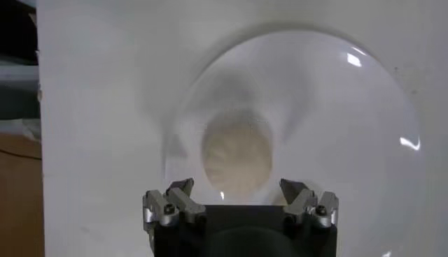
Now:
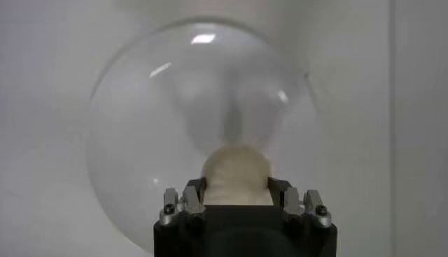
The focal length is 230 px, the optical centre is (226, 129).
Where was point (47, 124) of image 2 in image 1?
[120, 153]
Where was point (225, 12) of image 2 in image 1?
[305, 20]
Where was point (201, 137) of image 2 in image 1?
[286, 161]
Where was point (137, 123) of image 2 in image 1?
[219, 148]
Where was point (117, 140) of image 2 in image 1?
[199, 168]
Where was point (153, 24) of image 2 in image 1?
[229, 37]
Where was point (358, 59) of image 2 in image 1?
out of view
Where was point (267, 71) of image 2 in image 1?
[359, 84]
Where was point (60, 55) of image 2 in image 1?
[131, 76]
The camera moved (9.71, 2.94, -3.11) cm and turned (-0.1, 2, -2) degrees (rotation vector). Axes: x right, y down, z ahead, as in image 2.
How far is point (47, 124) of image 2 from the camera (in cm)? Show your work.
In image 1: (120, 153)
Lens distortion: small
Corrected for the turn = (120, 153) rotated by (0.1, -2, 2) degrees = (109, 149)
Shift in x = 109 - 47 = 62 px
Pixels from centre = 109 - 226 = -117 px
Depth = (focal length * move right - pixels from centre * move ahead) / shift = (230 * 9.71 - (-117) * (-3.11)) / 62 = (2233.3 - 363.87) / 62 = 1869.43 / 62 = 30.2 cm
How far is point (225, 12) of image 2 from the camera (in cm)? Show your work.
In image 1: (305, 20)
Lens distortion: small
Corrected for the turn = (305, 20) rotated by (0.1, -2, 2) degrees = (300, 23)
Shift in x = 300 - 225 = 75 px
Pixels from centre = 300 - 226 = 74 px
Depth = (focal length * move right - pixels from centre * move ahead) / shift = (230 * 9.71 - 74 * (-3.11)) / 75 = (2233.3 - (-230.14)) / 75 = 2463.44 / 75 = 32.8 cm
